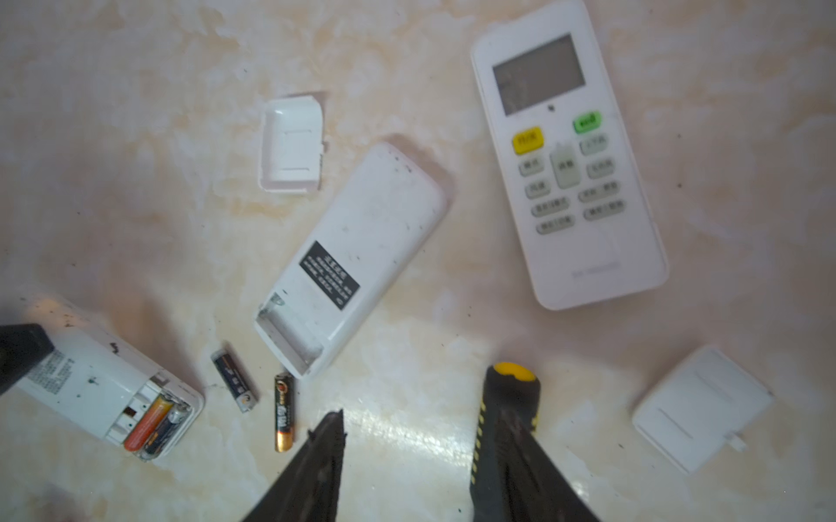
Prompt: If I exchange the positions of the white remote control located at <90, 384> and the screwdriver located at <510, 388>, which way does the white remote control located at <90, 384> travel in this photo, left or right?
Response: right

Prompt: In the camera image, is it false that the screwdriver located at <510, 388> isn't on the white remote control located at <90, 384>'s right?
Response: yes

